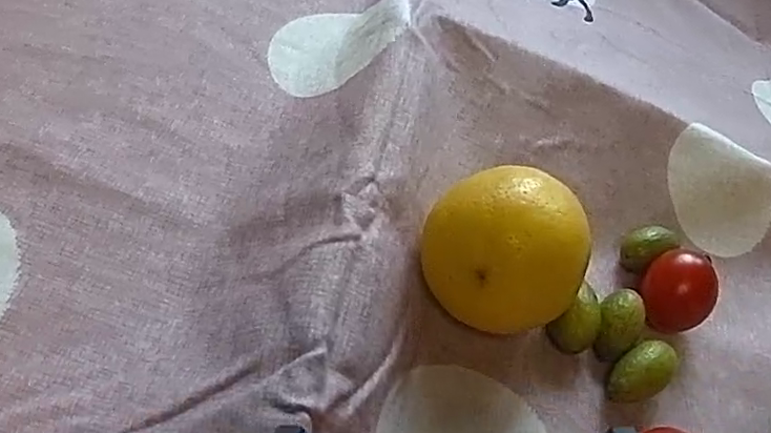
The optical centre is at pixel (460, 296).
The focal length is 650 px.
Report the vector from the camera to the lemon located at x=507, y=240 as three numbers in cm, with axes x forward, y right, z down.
18.1, 1.2, -1.1
